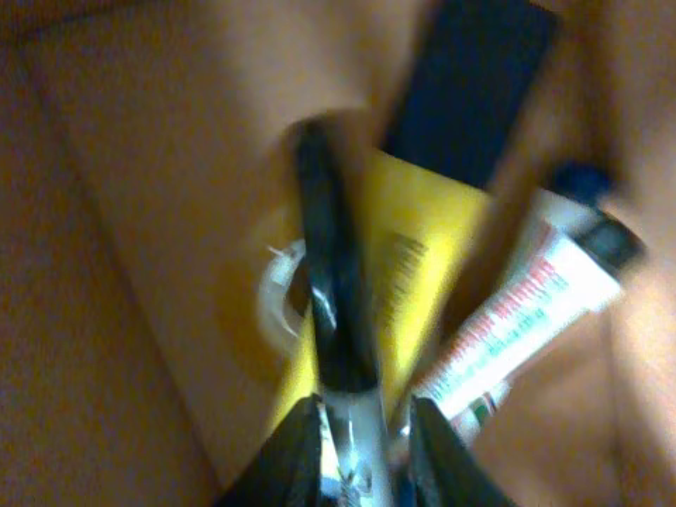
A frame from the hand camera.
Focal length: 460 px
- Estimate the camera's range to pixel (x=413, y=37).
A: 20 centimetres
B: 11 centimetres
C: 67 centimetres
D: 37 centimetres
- B
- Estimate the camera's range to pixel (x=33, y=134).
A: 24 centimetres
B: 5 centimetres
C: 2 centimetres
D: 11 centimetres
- D
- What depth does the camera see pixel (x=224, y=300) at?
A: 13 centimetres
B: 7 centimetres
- A
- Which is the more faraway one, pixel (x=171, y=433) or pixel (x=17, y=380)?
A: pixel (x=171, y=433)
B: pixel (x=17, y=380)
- A
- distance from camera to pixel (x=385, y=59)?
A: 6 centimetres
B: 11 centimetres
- B
